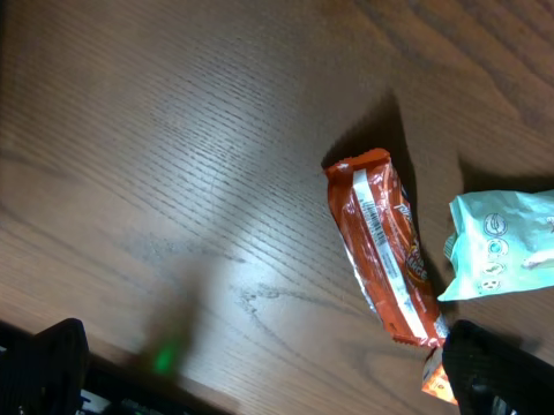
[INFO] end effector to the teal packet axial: 114 millimeters
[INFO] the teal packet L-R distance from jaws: 163 millimeters right
